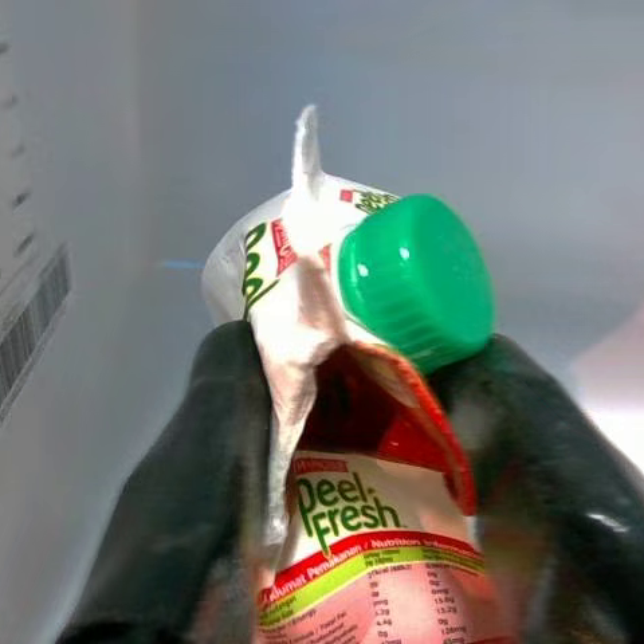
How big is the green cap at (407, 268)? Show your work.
True span ≈ 2.5 cm
Opposite edges: (377, 207), (453, 361)
Span in the image = √((453 - 377)² + (361 - 207)²) = 172 px
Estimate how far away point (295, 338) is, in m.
0.074
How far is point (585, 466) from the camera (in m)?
0.063
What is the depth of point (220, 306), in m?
0.106
